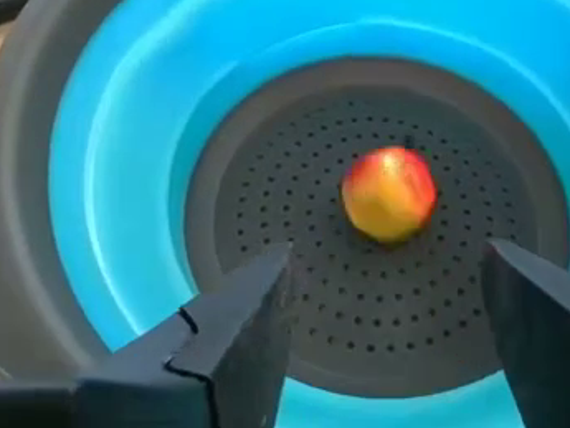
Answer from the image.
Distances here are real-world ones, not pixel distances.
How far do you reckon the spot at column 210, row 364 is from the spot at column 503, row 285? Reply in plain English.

Straight-line distance, the spot at column 210, row 364 to the spot at column 503, row 285: 5.4 cm.

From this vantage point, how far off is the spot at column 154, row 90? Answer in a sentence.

The camera sees the spot at column 154, row 90 at a depth of 17.8 cm.

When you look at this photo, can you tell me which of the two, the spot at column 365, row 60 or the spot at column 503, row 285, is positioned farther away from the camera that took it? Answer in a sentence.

Comparing the spot at column 365, row 60 with the spot at column 503, row 285, the object at greater depth is the spot at column 365, row 60.

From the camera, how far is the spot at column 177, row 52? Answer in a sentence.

The distance between the lens and the spot at column 177, row 52 is 18.2 cm.

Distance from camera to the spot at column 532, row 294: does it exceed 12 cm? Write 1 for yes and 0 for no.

0

